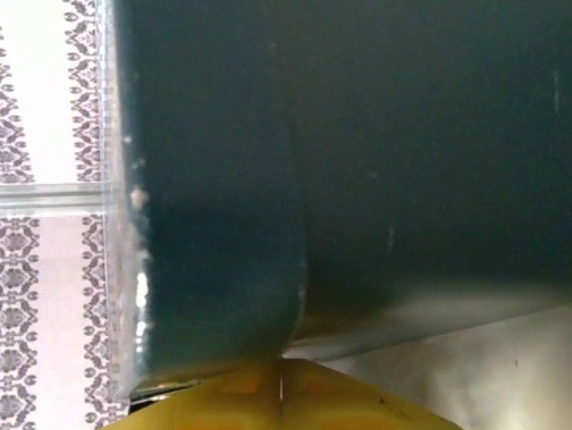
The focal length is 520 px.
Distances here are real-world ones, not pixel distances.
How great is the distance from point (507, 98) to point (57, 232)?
847mm

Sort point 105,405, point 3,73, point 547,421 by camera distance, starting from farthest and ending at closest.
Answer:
point 105,405, point 3,73, point 547,421

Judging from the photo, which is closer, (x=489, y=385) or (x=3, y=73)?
(x=489, y=385)

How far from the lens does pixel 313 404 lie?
0.246 ft

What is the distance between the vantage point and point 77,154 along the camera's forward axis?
0.76m

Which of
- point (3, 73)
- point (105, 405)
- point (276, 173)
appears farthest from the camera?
point (105, 405)

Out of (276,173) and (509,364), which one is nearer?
(276,173)

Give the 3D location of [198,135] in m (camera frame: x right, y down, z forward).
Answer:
(-0.009, -0.008, 0.054)

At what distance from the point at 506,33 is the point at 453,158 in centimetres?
2.4

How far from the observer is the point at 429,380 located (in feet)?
0.43

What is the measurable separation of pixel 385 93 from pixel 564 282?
0.03 m

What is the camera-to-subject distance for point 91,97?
0.66 meters

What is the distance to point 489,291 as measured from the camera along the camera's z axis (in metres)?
0.06

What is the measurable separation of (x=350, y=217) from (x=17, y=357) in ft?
2.60

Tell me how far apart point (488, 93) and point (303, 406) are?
50 millimetres

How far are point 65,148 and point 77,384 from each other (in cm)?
33.3

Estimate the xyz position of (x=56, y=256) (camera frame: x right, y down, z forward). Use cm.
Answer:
(-35.6, 6.3, 80.1)

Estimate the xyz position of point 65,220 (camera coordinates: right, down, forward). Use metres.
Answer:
(-0.354, 0.008, 0.829)

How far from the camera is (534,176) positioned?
0.207 ft

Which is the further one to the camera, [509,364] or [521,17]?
[509,364]

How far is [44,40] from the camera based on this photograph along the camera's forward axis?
0.56 metres

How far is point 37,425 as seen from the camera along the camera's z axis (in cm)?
69.6

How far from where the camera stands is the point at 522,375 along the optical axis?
103 millimetres
